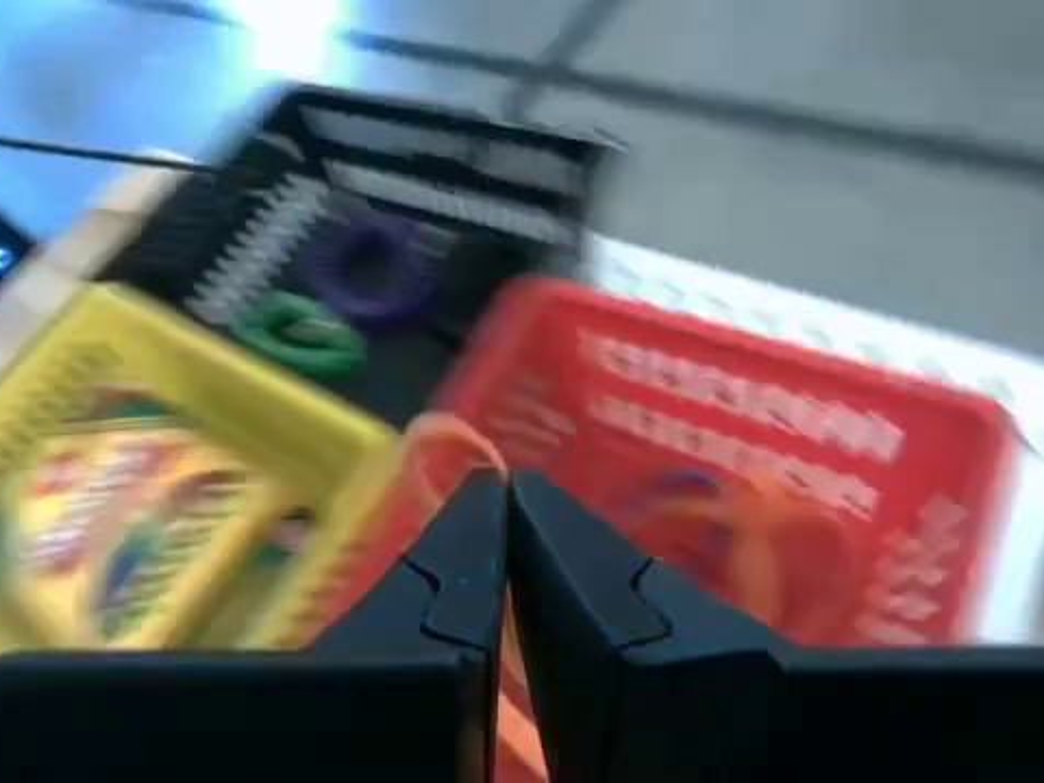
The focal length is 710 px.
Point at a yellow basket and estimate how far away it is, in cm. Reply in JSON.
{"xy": [118, 340], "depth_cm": 26.0}
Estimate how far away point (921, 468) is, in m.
0.155
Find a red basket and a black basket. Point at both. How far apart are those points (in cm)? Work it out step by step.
Red basket: pixel (620, 394), depth: about 20.0 cm
Black basket: pixel (346, 151), depth: about 29.0 cm
Offset across the image: about 13.4 cm
Depth offset = 29.0 - 20.0 = 9.0 cm
Total distance = sqrt(offset across the image^2 + depth offset^2) = sqrt(13.4^2 + 9.0^2) = 16.1 cm
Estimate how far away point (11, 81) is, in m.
3.004
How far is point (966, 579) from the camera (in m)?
0.124
